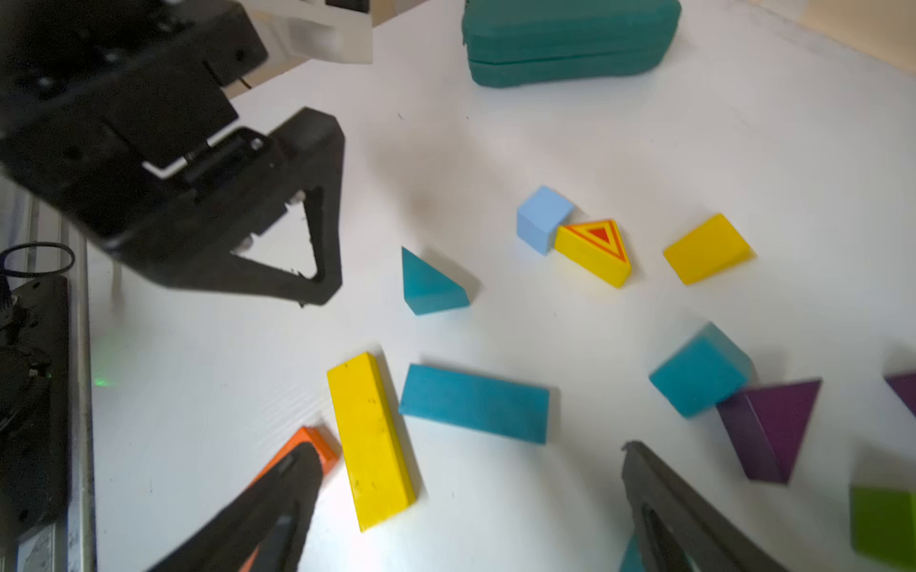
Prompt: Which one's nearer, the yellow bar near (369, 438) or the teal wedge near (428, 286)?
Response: the yellow bar

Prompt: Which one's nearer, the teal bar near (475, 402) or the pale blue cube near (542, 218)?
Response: the teal bar

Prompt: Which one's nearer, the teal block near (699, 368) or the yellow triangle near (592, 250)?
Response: the teal block

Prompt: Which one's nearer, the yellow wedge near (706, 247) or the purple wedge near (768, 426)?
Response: the purple wedge

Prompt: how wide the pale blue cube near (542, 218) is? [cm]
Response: 3.0 cm

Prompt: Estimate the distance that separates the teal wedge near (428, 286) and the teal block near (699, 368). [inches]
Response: 6.8 in

